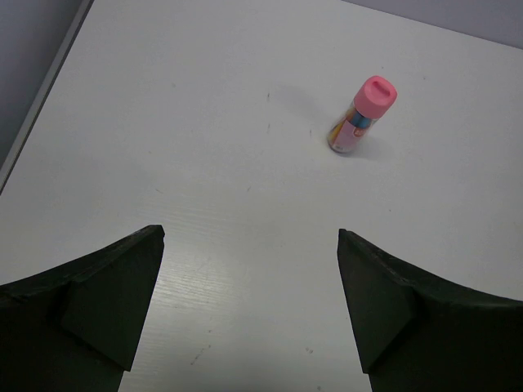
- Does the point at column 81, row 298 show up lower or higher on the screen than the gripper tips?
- lower
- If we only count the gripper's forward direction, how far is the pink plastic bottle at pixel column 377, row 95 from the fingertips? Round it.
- 10 inches
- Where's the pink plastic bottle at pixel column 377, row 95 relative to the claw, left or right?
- right
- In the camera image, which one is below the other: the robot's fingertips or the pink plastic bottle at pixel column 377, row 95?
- the robot's fingertips
